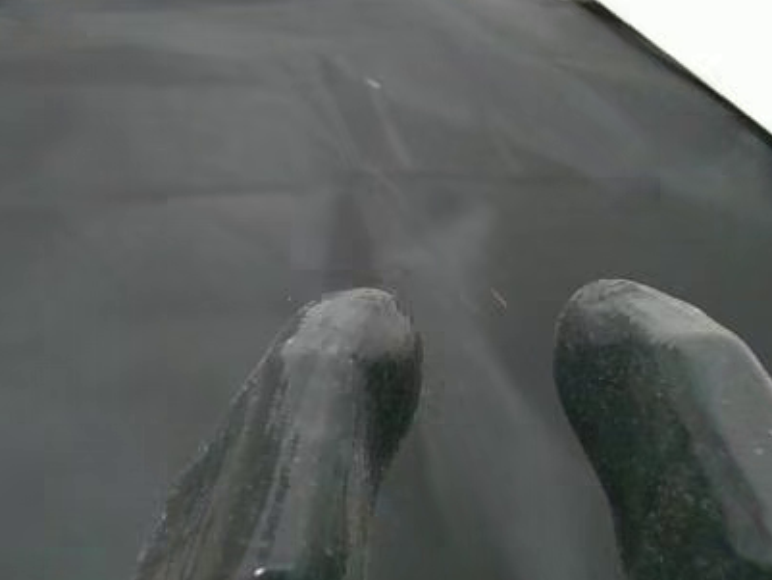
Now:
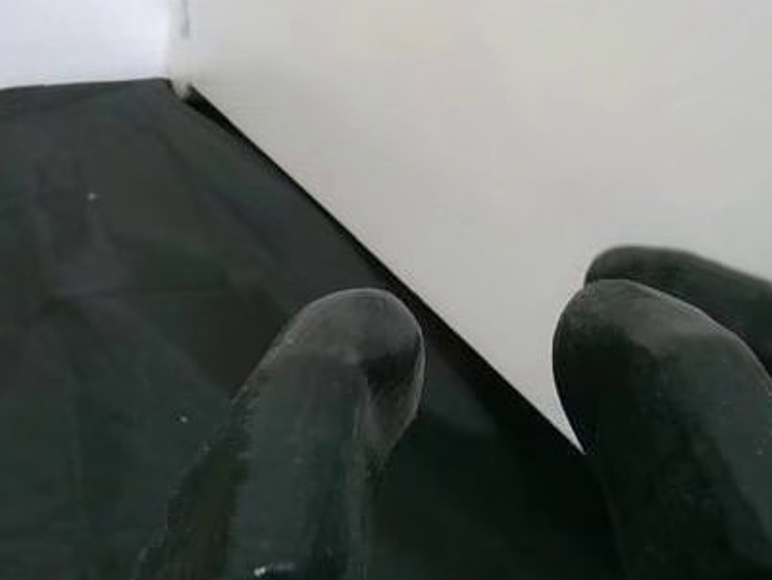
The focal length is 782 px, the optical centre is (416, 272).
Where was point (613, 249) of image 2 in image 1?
out of view
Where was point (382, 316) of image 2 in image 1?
on the gripper
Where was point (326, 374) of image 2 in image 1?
on the gripper
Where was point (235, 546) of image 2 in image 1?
on the gripper
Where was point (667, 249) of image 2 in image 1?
out of view
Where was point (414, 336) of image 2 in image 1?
on the gripper
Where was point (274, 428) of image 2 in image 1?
on the gripper
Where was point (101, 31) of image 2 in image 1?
out of view
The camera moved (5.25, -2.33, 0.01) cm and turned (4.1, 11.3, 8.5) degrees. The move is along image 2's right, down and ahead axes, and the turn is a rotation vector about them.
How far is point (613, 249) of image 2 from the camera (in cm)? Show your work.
In image 1: out of view, so can't triangulate
Depth by eye ~ 18.7 cm
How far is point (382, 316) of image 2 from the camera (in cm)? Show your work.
In image 1: it moves with the camera, so can't triangulate
Depth by eye ~ 9.4 cm
